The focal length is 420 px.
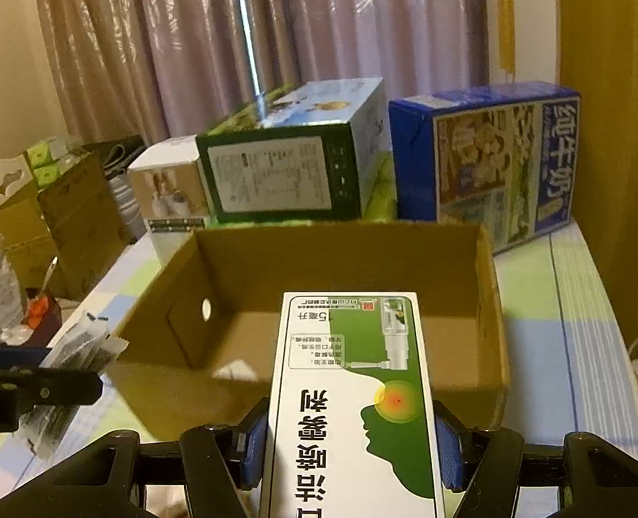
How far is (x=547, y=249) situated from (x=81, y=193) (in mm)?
1318

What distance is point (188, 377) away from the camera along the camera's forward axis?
29.7 centimetres

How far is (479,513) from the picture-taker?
57 mm

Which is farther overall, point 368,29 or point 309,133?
point 368,29

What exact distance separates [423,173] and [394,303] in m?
0.380

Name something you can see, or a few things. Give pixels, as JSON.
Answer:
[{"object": "cardboard box", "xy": [171, 369]}]

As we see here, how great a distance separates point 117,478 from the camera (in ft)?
0.211

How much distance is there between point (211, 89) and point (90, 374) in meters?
1.442

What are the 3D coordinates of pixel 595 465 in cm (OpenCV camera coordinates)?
(5.7, 4.2, 6.7)

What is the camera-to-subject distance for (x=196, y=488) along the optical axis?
0.217 ft

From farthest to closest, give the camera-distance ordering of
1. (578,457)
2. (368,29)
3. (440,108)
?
(368,29)
(440,108)
(578,457)

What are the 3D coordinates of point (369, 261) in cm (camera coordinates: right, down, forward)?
(5.4, 0.2, 45.6)

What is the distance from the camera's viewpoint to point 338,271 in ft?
1.557

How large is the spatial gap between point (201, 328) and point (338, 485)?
0.429m

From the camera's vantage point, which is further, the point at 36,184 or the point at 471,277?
the point at 36,184

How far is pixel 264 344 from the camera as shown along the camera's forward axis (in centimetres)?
48.9

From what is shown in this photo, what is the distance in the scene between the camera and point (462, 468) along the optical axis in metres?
0.085

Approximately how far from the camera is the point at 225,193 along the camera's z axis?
1.755 feet
